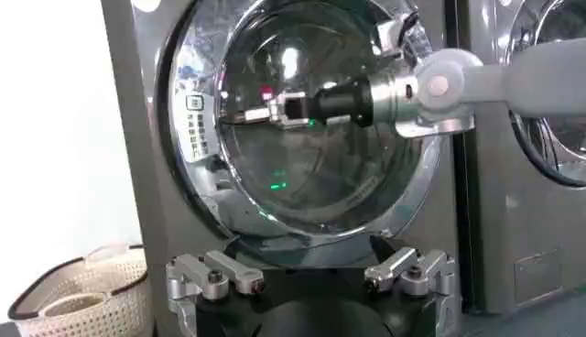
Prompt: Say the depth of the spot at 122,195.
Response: ~110.9 cm

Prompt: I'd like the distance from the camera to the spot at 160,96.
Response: ~45.6 cm

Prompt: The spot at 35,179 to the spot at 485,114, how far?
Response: ~136.7 cm

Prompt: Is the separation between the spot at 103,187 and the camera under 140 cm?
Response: Yes

